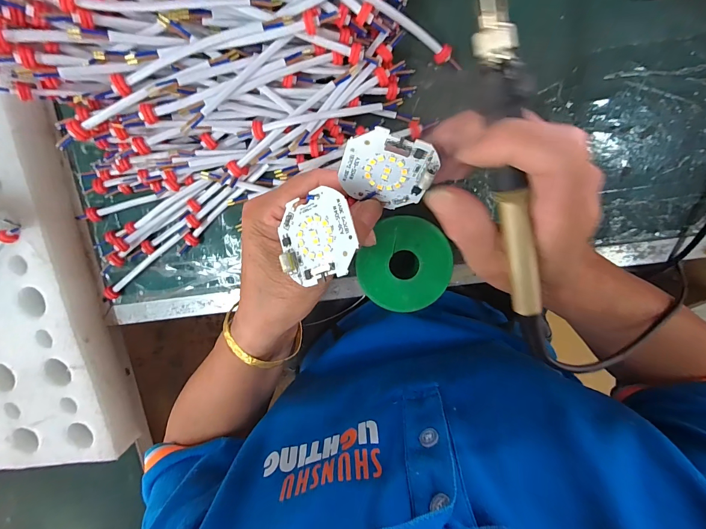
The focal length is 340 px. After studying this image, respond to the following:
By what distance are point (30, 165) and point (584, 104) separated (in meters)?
0.463

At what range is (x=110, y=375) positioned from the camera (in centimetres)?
34.8

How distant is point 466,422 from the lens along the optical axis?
229mm

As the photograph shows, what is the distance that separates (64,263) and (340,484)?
306mm

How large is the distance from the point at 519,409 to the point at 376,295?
0.405ft

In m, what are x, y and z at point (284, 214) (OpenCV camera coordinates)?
(-0.038, -0.028, 0.190)

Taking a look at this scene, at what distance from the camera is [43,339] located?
0.315m

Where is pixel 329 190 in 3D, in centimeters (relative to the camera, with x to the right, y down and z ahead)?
(-1.2, -3.8, 17.6)

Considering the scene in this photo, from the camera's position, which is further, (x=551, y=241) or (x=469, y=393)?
(x=469, y=393)

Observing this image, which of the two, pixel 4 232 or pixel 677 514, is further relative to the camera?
pixel 4 232

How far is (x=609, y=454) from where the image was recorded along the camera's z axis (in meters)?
0.195

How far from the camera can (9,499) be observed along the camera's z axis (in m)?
0.418

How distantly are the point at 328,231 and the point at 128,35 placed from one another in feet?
0.615

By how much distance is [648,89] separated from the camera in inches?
10.79

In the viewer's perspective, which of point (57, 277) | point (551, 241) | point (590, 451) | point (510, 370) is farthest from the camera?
point (57, 277)

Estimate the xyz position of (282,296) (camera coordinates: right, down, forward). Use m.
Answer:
(-0.041, 0.018, 0.197)

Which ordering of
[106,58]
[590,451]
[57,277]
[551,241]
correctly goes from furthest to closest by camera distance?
[57,277]
[106,58]
[590,451]
[551,241]

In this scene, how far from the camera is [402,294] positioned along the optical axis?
0.808 feet

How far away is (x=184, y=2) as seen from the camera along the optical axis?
0.215 m

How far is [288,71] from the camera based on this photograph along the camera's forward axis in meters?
0.246

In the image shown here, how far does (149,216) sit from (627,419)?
0.392 m

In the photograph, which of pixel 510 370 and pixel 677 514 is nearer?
pixel 677 514

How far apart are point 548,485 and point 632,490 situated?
0.040 m
